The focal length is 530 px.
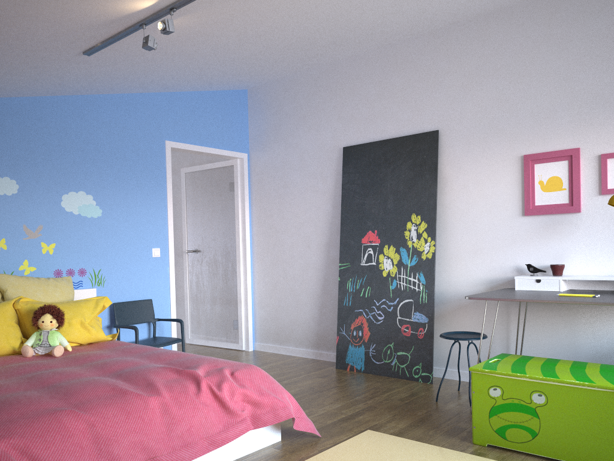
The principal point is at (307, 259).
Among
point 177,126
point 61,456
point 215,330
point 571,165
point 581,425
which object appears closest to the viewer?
point 61,456

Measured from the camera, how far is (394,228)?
4475 mm

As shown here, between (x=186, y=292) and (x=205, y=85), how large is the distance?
244 centimetres

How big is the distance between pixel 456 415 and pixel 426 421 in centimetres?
24

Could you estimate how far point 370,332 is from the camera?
4.57 meters

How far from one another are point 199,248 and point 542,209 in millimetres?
3742

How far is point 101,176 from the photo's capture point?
14.7 ft

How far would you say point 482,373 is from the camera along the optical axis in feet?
9.28

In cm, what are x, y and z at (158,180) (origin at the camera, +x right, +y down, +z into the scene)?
(-137, -73, 489)

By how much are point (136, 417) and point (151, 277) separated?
2636 mm

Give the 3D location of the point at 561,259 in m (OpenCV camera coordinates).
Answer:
(1.79, 0.00, 3.73)

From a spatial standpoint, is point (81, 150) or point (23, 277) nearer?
point (23, 277)

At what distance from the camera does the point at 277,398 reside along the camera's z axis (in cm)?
282

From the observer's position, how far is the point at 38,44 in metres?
2.75

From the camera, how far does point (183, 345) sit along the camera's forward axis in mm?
4579

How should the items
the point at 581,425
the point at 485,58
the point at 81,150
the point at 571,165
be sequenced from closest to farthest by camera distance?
the point at 581,425 → the point at 571,165 → the point at 485,58 → the point at 81,150

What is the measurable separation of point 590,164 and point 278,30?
2.26 meters

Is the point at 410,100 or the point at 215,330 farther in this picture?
the point at 215,330

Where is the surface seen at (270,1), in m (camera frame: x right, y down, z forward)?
(-0.19, -1.33, 2.73)

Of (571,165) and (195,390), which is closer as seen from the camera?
(195,390)

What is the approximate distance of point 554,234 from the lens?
3.75 metres

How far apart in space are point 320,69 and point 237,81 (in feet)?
2.64

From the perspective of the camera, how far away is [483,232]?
409 centimetres
